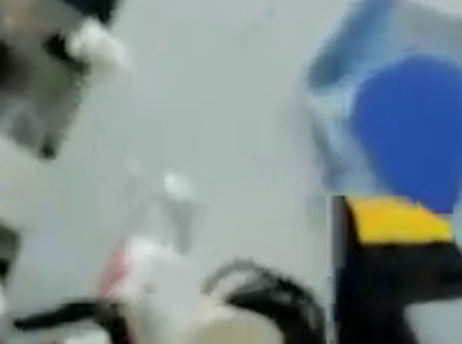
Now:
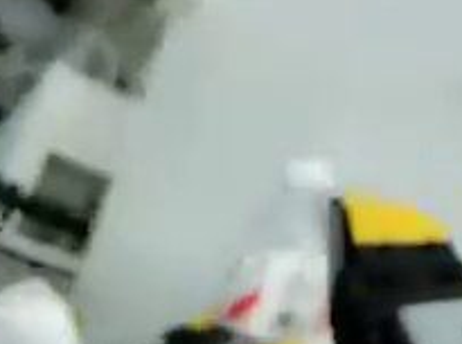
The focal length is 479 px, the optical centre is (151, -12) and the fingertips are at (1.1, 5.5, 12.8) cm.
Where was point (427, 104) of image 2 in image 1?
[256, 137]
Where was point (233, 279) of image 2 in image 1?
[112, 267]
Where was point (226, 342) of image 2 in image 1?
[104, 308]
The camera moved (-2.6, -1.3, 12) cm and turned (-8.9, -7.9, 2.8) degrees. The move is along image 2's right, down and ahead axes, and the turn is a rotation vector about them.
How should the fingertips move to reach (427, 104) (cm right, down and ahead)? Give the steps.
Same point in image 1: (256, 137)
Lens distortion: too large to triangulate
Depth by eye ≈ 25.6 cm
Right of the camera ≈ 17.1 cm
Down from the camera ≈ 7.2 cm
From the fingertips = (right, down, depth) - fingertips = (17.1, 7.2, 25.6) - (1.1, 5.5, 12.8) = (16.0, 1.7, 12.8) cm
Would the fingertips close on that exact spot? no
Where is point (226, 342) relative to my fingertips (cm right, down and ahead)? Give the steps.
Same point in image 1: (104, 308)
Lens distortion: too large to triangulate
Depth by eye ≈ 22.5 cm
Right of the camera ≈ 4.5 cm
Down from the camera ≈ 21.1 cm
From the fingertips = (right, down, depth) - fingertips = (4.5, 21.1, 22.5) - (1.1, 5.5, 12.8) = (3.4, 15.6, 9.7) cm
Would the fingertips close on that exact spot? no
